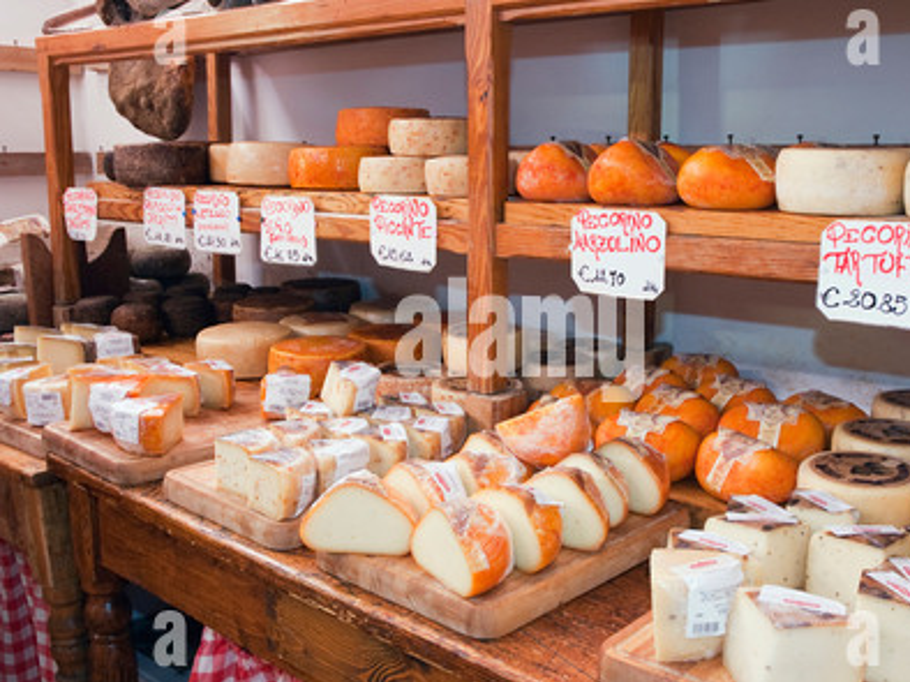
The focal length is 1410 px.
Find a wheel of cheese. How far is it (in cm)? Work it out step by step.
Location: (841, 179)
Edge pixels: (777, 181), (901, 179)
Size in the image = sqrt((901 - 777)^2 + (181 - 179)^2) = 124 px
Physical size: about 14.1 cm
Depth = focal length * physical size / size in the image = 1410 * 14.1 / 124 = 160.3 cm
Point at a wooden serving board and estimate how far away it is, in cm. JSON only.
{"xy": [714, 676], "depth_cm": 139.1}
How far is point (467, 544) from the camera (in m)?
1.50
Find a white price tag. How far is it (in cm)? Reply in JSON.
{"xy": [885, 273], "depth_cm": 153.9}
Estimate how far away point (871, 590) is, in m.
1.38
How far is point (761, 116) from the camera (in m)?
2.11
